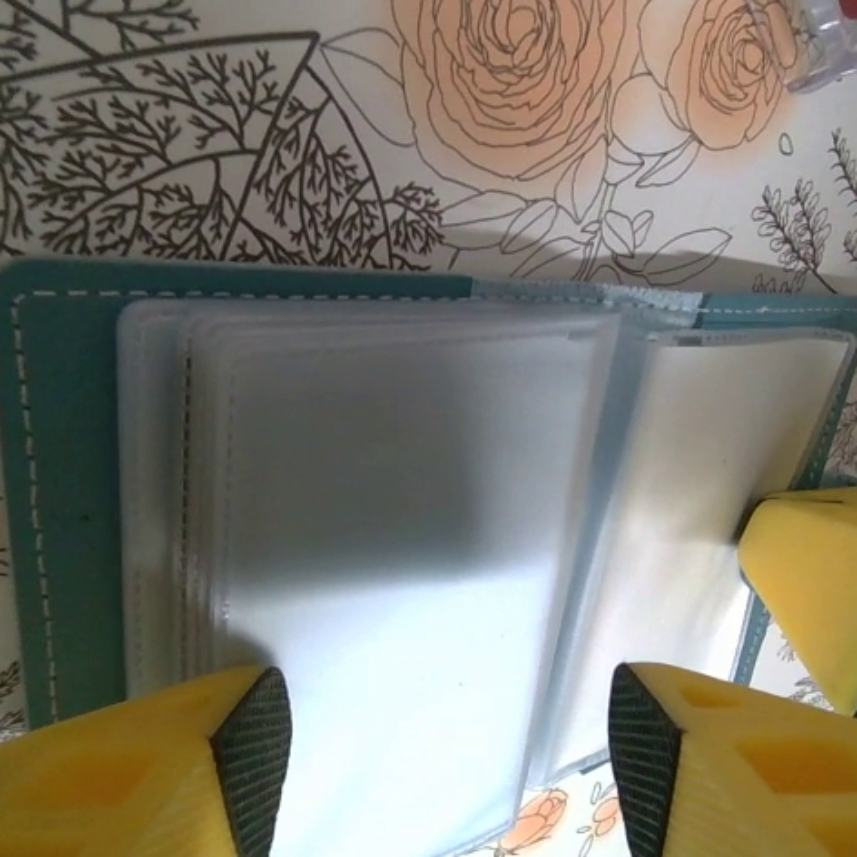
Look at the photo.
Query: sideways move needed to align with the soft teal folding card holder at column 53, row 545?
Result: 47 millimeters left
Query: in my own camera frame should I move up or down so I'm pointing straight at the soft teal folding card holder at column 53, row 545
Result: up
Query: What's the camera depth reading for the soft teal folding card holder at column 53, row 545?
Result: 84 millimeters
